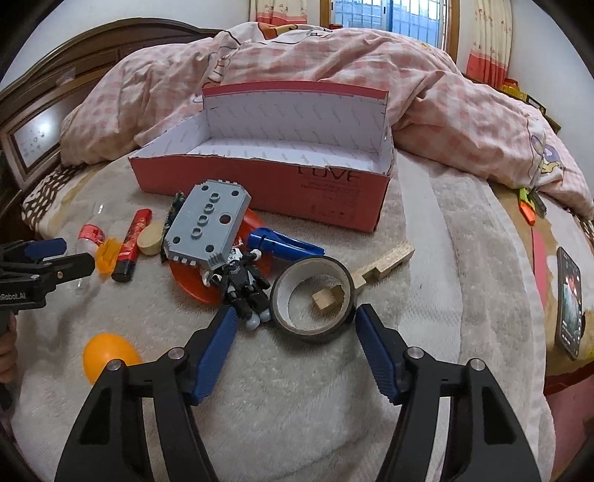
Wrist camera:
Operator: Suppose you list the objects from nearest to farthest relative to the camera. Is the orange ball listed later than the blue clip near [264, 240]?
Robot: No.
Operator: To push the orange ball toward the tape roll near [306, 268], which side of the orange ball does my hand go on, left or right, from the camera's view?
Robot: Left.
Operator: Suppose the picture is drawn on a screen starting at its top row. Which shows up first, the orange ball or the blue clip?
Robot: The blue clip.
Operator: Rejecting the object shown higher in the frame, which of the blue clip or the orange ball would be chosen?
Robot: The orange ball.
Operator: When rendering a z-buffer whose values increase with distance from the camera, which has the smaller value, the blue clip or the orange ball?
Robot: The orange ball.
